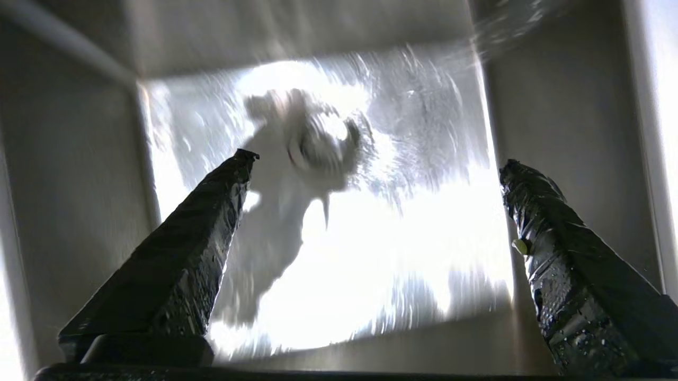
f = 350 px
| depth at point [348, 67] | 466 millimeters. |
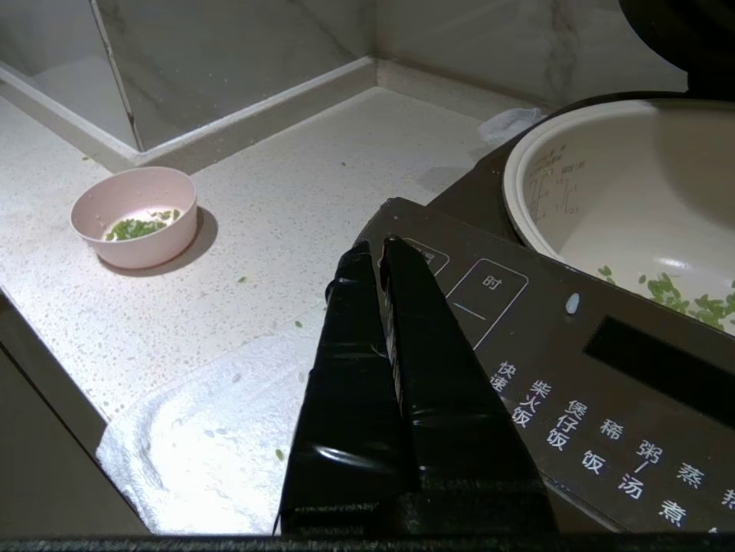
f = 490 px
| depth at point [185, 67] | 533 millimeters. |
